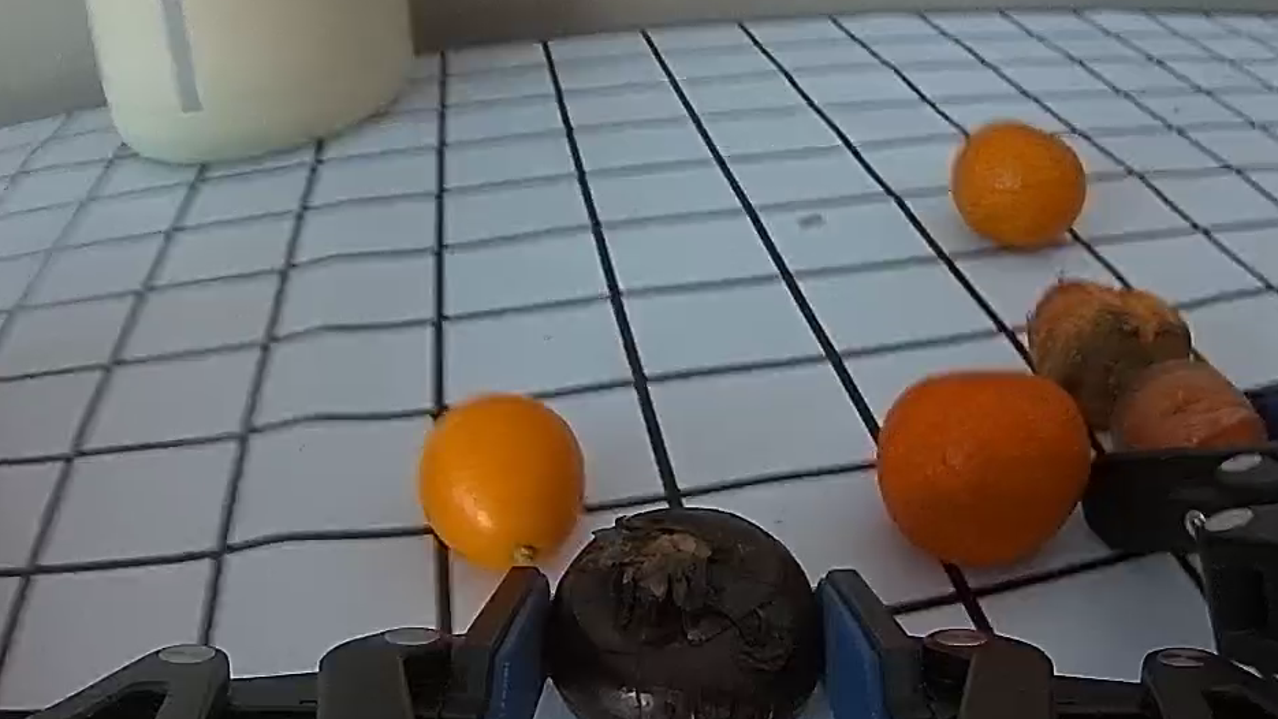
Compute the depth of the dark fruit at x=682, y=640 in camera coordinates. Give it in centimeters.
~13.2 centimeters
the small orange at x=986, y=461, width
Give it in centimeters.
~4.0 centimeters
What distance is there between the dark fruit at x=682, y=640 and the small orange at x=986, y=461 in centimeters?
~7.0 centimeters
